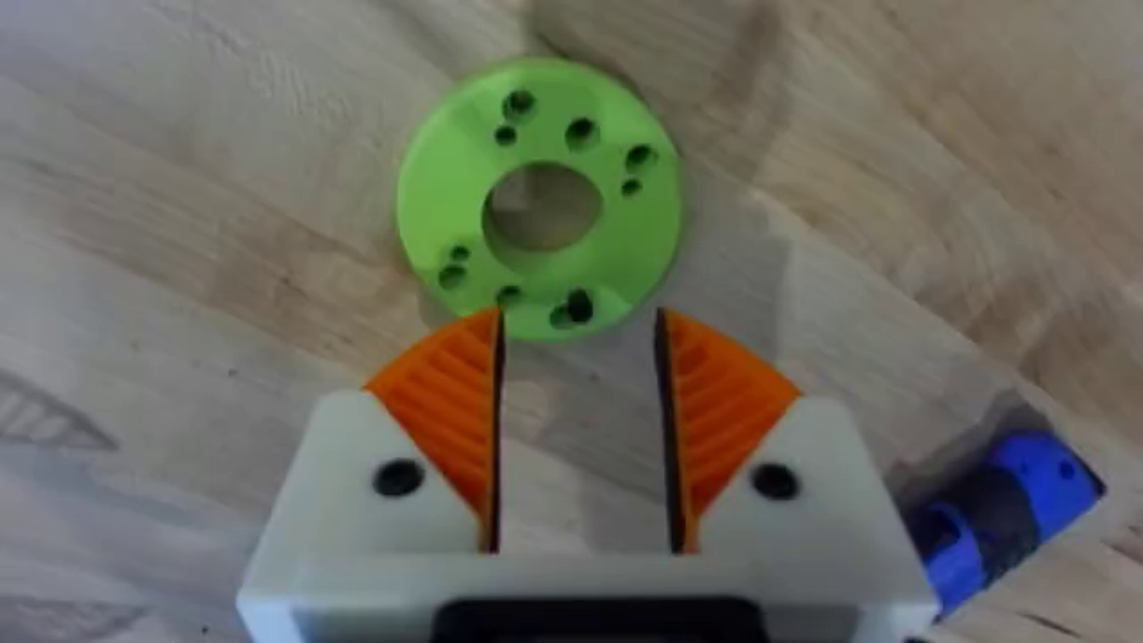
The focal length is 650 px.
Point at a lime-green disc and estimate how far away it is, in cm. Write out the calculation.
Position in the image: (542, 113)
Endpoints: (410, 144), (674, 253)
Span in pixels = √((674 - 410)² + (253 - 144)²) = 286 px
Physical span ≈ 8.6 cm
Distance from the camera = focal length · physical span / span in pixels = 650 · 8.6 / 286 = 19.5 cm
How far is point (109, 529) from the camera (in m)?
0.28
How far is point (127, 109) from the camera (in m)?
0.19
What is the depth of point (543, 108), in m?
0.18
